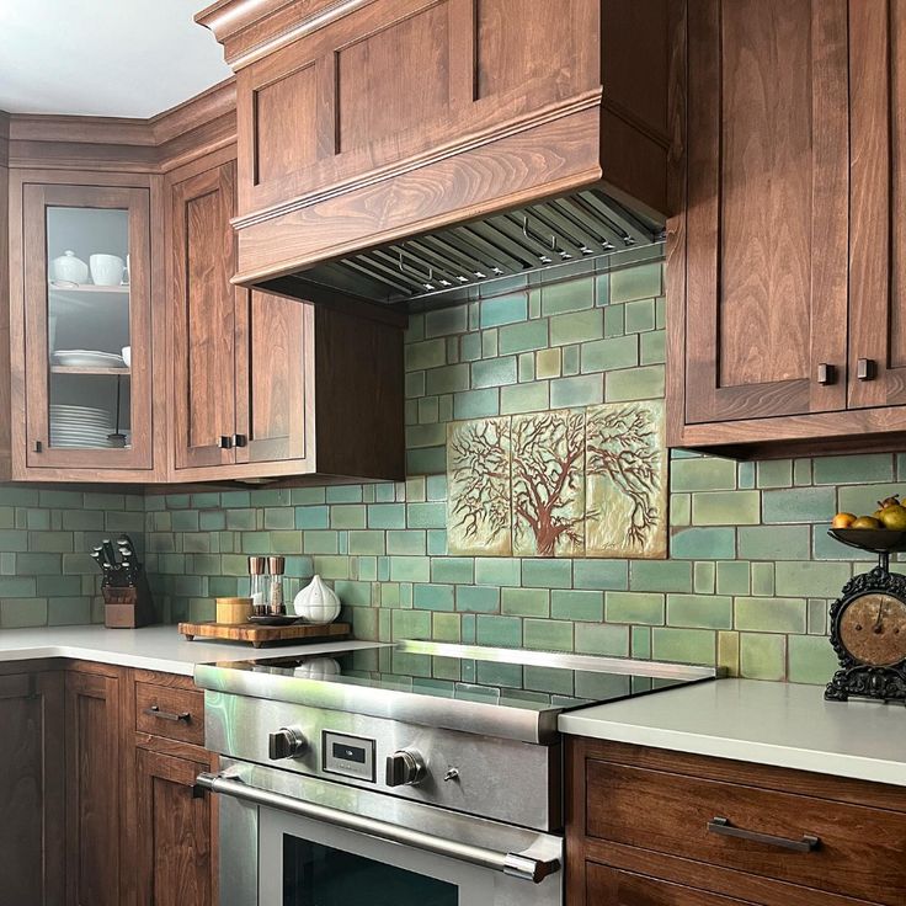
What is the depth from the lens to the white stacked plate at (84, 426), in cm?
323.2
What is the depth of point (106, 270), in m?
3.252
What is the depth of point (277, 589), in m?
2.914
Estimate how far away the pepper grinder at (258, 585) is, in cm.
292.8
